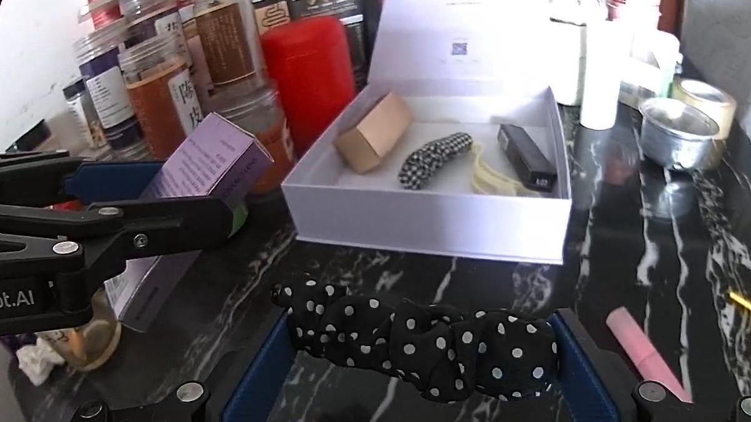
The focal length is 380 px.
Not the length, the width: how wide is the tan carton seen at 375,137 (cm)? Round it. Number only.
4
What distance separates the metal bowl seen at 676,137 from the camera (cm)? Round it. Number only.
32
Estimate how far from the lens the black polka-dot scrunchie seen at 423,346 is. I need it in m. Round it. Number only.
0.10
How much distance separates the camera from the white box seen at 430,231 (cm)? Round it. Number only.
28
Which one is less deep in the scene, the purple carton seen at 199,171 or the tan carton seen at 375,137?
purple carton
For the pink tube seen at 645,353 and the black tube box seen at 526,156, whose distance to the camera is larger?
black tube box
